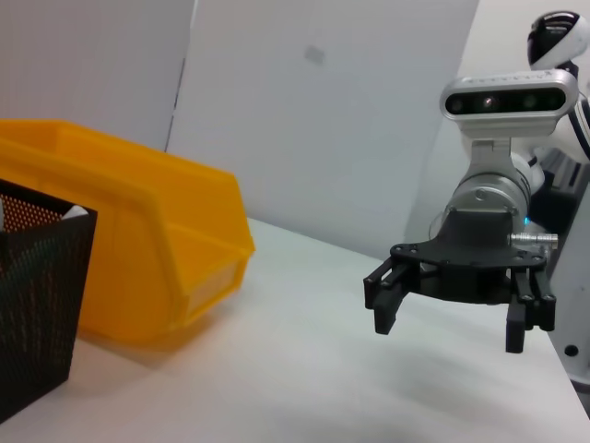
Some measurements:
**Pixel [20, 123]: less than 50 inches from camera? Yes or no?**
yes

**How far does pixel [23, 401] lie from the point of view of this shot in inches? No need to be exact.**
12 inches

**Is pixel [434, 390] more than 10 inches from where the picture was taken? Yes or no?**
yes

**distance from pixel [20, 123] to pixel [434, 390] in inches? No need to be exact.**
16 inches

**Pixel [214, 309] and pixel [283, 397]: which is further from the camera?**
pixel [214, 309]

